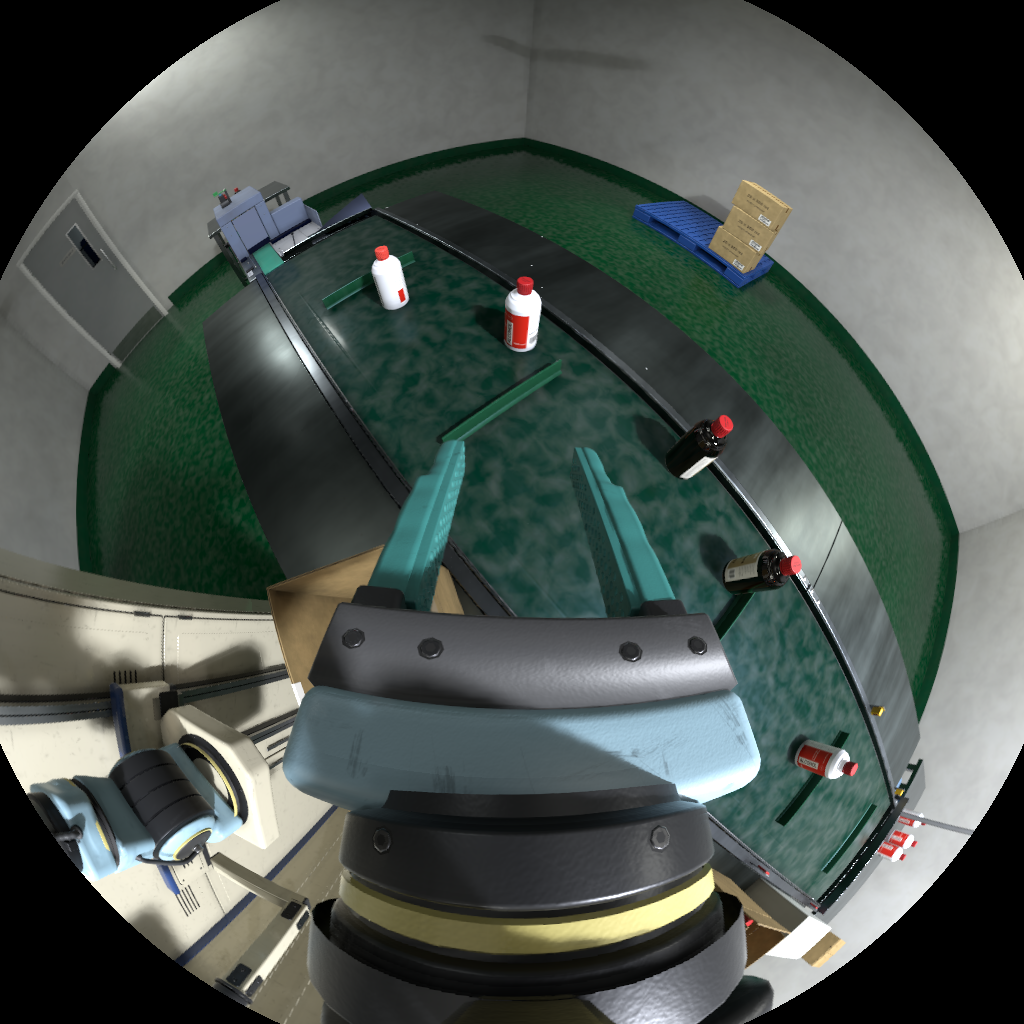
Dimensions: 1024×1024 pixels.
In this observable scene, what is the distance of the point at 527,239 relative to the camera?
0.830m

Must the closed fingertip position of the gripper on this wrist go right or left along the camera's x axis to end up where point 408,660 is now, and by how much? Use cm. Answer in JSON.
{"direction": "left", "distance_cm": 2.1}

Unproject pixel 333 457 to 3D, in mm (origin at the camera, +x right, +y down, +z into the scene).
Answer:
(-354, -108, 603)

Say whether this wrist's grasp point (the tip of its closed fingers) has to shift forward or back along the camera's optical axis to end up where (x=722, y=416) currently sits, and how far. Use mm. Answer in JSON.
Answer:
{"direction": "forward", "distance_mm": 301}

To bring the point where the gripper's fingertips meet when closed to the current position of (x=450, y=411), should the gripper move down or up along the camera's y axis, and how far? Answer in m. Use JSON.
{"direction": "up", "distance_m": 0.173}

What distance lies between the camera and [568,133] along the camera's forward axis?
239.8 cm

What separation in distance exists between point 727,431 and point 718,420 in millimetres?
23

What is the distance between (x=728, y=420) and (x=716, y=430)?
28 mm

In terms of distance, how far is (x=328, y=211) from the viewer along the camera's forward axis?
218.4cm

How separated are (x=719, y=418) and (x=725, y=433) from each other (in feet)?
0.089

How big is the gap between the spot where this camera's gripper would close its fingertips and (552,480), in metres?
0.453

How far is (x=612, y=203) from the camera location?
226.3 centimetres

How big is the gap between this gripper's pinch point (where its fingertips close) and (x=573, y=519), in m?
0.443

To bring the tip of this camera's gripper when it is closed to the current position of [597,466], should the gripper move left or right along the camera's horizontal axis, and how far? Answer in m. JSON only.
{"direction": "right", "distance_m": 0.034}

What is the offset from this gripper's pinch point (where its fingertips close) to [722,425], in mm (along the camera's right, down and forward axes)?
(337, -113, 296)

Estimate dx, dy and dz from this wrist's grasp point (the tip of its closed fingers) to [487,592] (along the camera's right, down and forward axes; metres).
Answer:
(-0.043, 0.157, 0.372)

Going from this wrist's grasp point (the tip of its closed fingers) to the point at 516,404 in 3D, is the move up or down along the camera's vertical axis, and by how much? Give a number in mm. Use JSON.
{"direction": "up", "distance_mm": 189}

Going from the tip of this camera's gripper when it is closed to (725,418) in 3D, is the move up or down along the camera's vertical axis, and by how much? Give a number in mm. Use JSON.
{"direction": "up", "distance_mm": 127}

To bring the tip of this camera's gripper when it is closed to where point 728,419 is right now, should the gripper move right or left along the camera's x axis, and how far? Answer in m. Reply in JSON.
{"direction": "right", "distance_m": 0.355}

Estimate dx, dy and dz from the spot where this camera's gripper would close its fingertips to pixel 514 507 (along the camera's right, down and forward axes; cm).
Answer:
(0.1, 1.9, 43.0)
